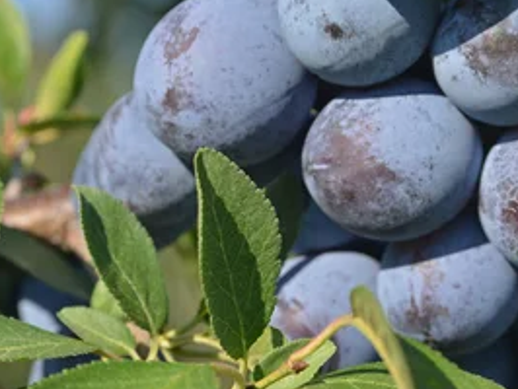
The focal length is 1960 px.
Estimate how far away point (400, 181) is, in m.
0.375
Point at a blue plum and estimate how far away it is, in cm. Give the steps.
Position in the image: (222, 76)
Edge pixels: (170, 12), (281, 148)
Size in pixels = √((281 − 170)² + (148 − 12)²) = 176 px
Real size ≈ 3.5 cm
Depth = focal length × real size ÷ size in pixels = 1960 × 3.5 ÷ 176 = 39.0 cm
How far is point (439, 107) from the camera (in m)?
0.384
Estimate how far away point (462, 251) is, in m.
0.392
